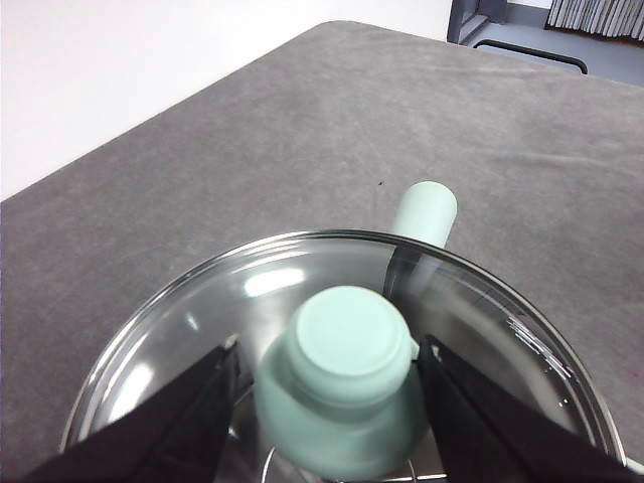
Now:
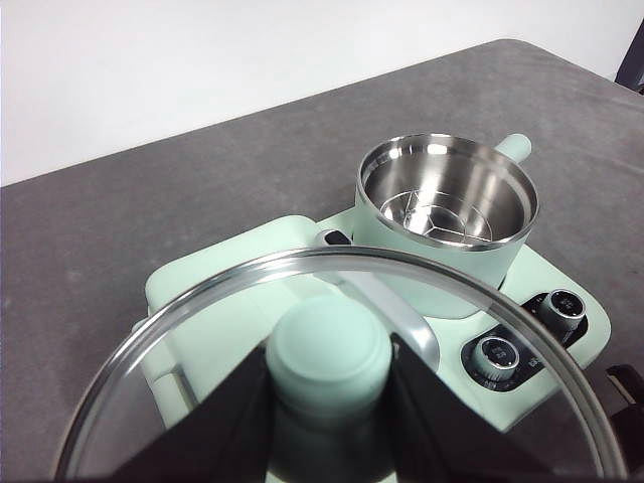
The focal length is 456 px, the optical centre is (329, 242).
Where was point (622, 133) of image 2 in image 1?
[513, 111]
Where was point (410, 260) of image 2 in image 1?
moved
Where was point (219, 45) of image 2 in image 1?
out of view
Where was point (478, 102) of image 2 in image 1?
[322, 115]
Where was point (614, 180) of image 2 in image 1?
[538, 184]
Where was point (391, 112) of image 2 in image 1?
[201, 163]
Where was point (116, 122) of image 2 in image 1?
out of view
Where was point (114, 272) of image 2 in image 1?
out of view
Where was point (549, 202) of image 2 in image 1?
[478, 250]
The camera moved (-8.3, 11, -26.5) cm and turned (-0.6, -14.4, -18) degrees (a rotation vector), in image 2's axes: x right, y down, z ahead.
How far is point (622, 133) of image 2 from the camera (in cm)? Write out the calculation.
Same point in image 1: (513, 111)
Lens distortion: small
With the camera's turn undone = (513, 111) rotated by (0.6, 14.4, 18) degrees = (704, 178)
Parallax in x = 704 - 622 = 82 px
Pixels from centre = 704 - 329 = 375 px
Depth = (focal length * move right - pixels from centre * move ahead) / parallax = (456 * (-8.3) - 375 * (-26.5)) / 82 = (-3784.8 - (-9937.5)) / 82 = 6152.7 / 82 = 75.0 cm
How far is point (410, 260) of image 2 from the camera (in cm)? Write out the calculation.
Same point in image 1: it moved, so can't triangulate
Depth: about 18.7 cm
